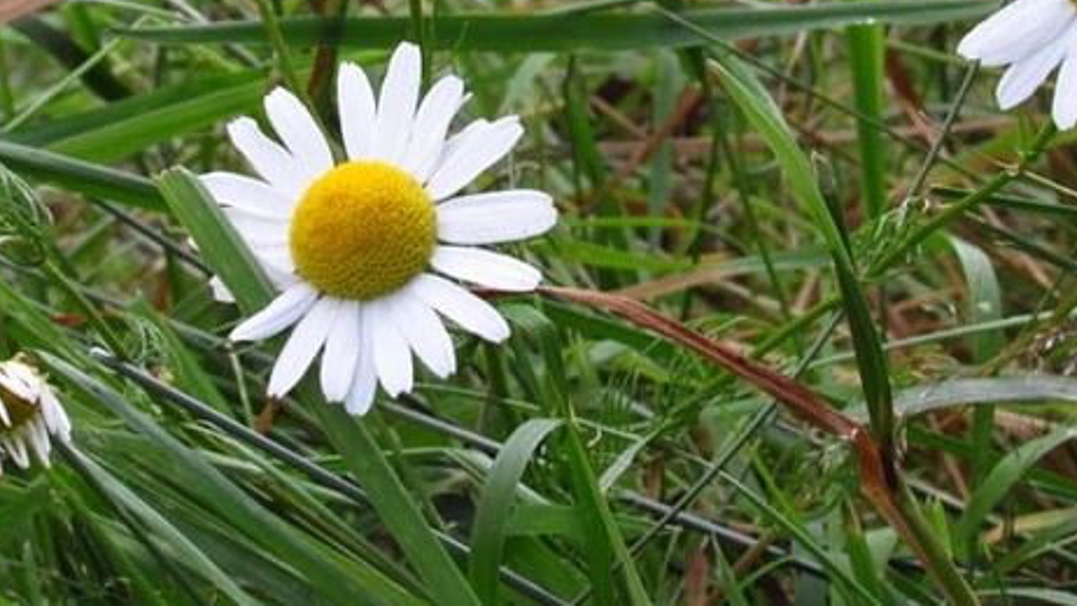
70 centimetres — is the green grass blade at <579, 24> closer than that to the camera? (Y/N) Y
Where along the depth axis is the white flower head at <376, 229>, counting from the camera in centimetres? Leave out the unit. 28.8
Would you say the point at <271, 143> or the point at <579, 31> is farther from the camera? point at <579, 31>
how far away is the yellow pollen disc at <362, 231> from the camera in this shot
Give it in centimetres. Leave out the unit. 28.8
